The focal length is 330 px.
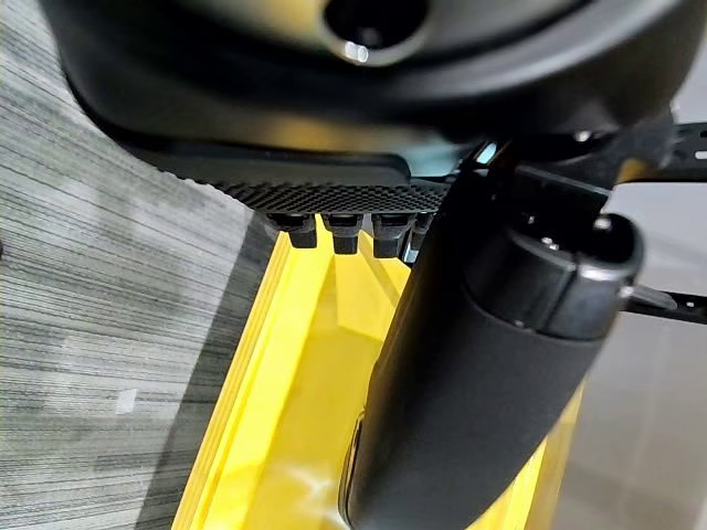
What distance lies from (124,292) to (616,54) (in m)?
0.660

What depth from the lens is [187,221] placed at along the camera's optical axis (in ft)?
1.952

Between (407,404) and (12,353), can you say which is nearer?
(407,404)

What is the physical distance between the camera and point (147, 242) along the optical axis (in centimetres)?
55.3

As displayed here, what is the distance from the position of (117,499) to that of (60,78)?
2.225ft

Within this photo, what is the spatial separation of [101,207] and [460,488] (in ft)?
2.021

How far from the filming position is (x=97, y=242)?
1.647 ft

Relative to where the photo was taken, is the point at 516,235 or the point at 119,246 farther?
the point at 119,246

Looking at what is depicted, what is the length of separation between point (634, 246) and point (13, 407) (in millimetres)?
701

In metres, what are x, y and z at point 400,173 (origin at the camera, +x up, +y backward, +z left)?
(0.021, -0.066, -0.006)

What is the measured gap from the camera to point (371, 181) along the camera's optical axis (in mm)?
71

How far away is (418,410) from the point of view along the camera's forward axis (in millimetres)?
75

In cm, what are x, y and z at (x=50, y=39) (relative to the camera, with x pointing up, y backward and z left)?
(31.9, -42.4, 42.2)

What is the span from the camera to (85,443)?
0.533 m

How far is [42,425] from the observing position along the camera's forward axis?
48.5cm

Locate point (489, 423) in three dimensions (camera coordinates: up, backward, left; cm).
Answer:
(-3.2, -7.3, -2.7)

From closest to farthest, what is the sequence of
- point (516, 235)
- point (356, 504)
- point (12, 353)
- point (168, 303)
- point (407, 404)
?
point (516, 235) → point (407, 404) → point (356, 504) → point (12, 353) → point (168, 303)

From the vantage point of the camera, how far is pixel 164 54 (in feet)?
0.140

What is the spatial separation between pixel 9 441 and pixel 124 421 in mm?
146

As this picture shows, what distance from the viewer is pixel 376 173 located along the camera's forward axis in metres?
0.066

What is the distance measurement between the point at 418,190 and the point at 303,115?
0.137 ft

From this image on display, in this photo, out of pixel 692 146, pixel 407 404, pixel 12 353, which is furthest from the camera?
pixel 12 353
